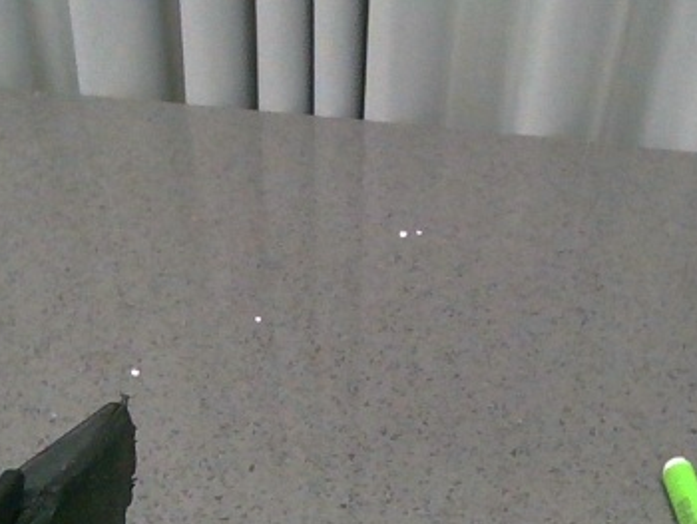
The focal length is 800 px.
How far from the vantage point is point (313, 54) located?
714 millimetres

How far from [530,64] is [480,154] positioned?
3.66 inches

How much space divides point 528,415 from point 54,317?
278 millimetres

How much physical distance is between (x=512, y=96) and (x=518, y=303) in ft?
0.96

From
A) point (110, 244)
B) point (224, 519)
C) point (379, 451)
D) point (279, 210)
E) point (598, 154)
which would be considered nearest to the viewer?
point (224, 519)

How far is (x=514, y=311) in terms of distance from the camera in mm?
486

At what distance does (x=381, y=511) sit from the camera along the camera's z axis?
35.6cm

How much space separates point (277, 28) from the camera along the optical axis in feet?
2.29

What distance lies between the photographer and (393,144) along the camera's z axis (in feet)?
2.28

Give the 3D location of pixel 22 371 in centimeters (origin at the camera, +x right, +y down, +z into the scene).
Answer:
(-17.5, 5.9, 43.4)

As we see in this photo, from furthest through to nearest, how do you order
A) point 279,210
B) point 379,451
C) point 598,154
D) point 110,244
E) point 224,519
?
point 598,154, point 279,210, point 110,244, point 379,451, point 224,519

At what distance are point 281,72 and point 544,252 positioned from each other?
30.9cm

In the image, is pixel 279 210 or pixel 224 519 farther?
pixel 279 210

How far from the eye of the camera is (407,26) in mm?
686

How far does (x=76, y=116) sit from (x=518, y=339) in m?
0.48

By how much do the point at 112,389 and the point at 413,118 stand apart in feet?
1.37

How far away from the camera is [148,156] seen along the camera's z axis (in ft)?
2.18

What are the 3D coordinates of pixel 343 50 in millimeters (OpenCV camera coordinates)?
(-4, -185, 700)

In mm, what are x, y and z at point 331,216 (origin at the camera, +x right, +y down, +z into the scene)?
(-12, -33, 583)

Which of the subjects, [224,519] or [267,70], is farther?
[267,70]

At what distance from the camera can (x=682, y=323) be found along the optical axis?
47.9 cm

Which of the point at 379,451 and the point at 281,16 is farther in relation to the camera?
the point at 281,16

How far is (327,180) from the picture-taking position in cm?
63.4
